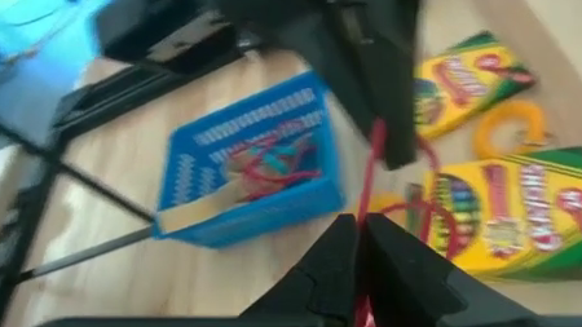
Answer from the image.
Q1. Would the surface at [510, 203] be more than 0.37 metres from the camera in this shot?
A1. No.

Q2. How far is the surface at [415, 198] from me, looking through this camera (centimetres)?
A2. The surface at [415, 198] sits about 28.7 centimetres away.

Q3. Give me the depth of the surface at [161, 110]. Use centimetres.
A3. The depth is 53.8 centimetres.

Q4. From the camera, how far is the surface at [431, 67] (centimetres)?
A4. Close to 34.2 centimetres.

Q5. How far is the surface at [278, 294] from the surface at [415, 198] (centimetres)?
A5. My estimate is 24.0 centimetres.

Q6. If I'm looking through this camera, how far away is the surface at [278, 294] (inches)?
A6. Around 2.6 inches.

